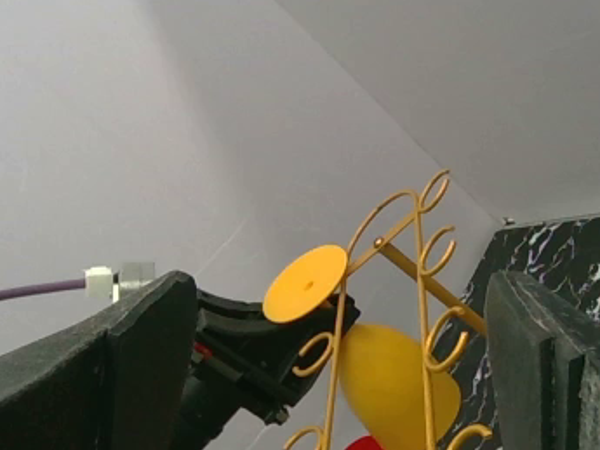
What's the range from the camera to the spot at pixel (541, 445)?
The spot at pixel (541, 445) sits about 10.1 centimeters away.
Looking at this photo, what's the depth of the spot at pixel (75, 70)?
That's 81.0 centimeters.
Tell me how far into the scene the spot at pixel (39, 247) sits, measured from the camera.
77.9 centimeters.
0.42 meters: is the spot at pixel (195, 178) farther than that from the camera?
yep
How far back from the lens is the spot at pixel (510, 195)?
About 98.3 centimeters.
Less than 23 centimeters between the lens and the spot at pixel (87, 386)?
yep
